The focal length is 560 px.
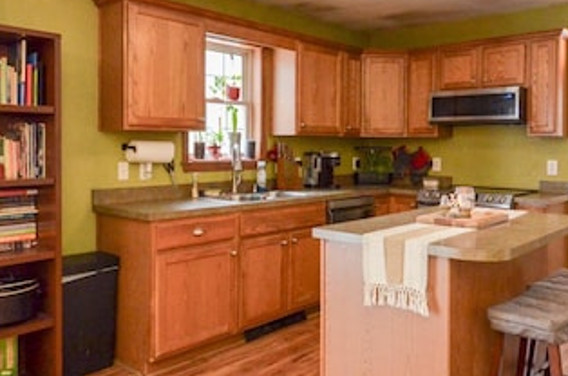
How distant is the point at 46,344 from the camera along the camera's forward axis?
9.55ft

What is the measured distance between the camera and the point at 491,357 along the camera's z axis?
7.51 feet

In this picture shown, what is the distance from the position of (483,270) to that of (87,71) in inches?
98.3

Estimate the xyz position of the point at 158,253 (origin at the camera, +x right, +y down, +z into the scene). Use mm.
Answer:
(-682, 358, 3038)

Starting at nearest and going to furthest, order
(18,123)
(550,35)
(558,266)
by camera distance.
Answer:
1. (18,123)
2. (558,266)
3. (550,35)

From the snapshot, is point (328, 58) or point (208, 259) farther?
point (328, 58)

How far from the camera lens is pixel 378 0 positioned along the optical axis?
4.38 metres

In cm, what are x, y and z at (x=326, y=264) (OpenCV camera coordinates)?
(18, 33, 239)

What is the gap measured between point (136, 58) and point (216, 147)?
1108 millimetres

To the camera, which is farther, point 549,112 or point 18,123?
point 549,112

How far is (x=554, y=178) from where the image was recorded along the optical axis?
4.50 m

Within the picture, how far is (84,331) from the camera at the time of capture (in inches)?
121

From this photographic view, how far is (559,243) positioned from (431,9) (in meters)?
2.17

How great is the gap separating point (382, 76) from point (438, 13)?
2.34 feet

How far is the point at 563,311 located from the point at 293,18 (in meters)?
3.47

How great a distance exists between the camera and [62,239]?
307 cm

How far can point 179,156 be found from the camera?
3.85 m

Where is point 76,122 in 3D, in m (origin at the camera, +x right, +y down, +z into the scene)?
(-1.22, -0.39, 3.30)

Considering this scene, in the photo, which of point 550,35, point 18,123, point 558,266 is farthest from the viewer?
point 550,35

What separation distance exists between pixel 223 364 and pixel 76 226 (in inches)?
46.7

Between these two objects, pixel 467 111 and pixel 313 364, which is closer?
pixel 313 364

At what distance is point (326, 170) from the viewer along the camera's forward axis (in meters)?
4.80

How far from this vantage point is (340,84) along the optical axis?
482 centimetres
